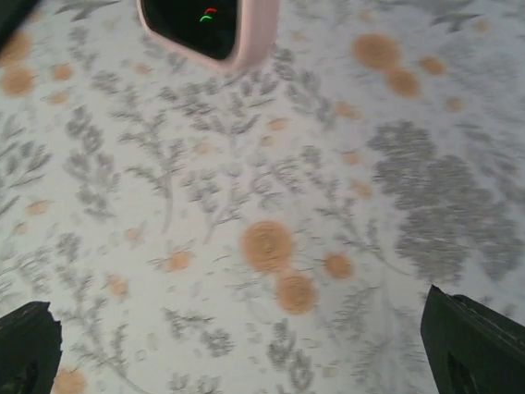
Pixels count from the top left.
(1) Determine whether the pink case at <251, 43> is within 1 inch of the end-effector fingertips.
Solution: no
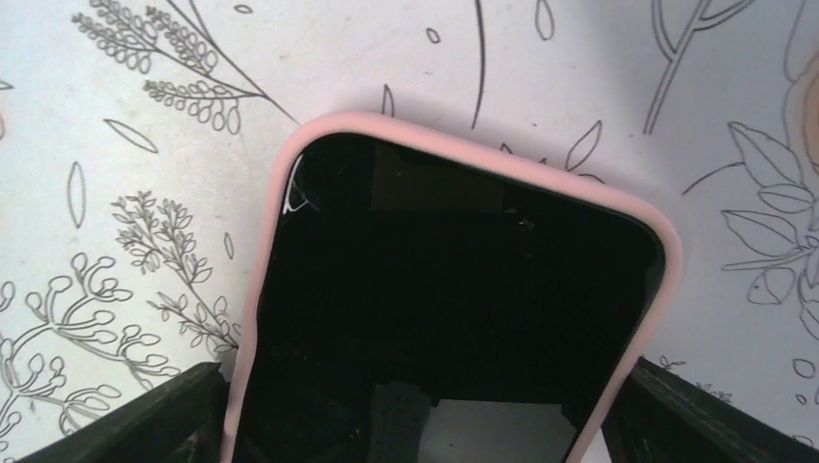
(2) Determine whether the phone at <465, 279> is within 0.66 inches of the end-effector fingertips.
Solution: no
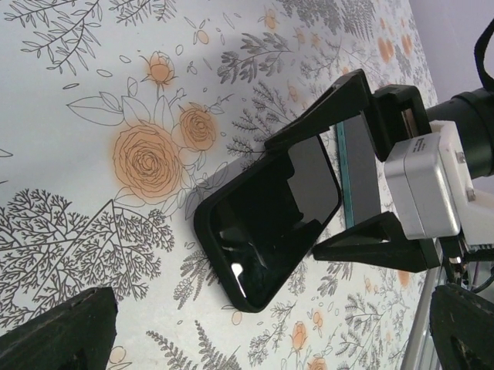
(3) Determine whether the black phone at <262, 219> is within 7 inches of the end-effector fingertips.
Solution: yes
